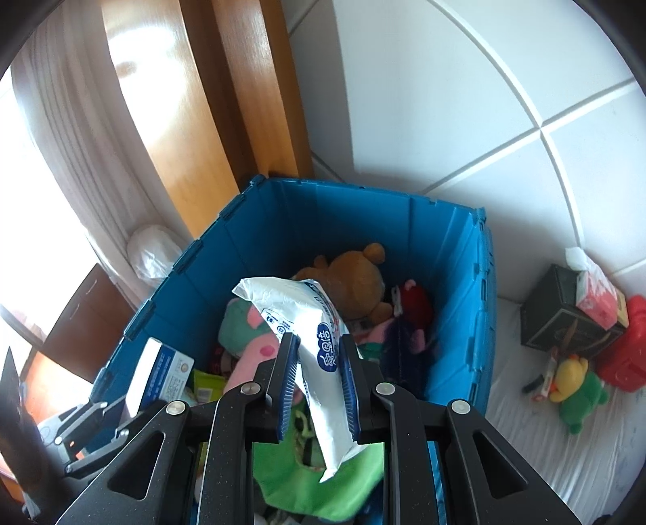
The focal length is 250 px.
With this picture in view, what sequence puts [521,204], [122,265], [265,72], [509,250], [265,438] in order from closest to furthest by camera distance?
1. [265,438]
2. [265,72]
3. [521,204]
4. [509,250]
5. [122,265]

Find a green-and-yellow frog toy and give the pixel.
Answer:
(577, 395)

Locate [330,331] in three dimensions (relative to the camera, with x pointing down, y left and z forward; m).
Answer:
(0.027, -0.006, 0.116)

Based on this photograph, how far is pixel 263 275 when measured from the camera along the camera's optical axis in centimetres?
48.5

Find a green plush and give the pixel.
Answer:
(323, 480)

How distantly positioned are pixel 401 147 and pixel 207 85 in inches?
14.45

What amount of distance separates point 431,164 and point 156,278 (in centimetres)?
106.5

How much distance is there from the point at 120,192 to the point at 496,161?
53.55 inches

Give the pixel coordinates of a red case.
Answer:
(630, 351)

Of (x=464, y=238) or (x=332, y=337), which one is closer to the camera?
(x=332, y=337)

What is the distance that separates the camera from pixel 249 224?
1.393 ft

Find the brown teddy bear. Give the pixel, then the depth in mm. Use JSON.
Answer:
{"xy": [355, 278], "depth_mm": 424}

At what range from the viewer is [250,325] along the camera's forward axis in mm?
319

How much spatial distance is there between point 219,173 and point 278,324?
431 millimetres

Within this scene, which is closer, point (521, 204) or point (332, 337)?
point (332, 337)

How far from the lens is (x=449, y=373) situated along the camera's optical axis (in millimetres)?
225

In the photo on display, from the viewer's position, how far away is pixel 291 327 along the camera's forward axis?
12.2 cm

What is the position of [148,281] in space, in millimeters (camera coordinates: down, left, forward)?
(27, 767, 934)

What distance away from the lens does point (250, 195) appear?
16.35 inches

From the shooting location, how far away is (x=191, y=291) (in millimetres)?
337

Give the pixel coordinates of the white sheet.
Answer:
(545, 464)

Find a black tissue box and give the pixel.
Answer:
[565,315]

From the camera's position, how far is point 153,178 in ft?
2.883
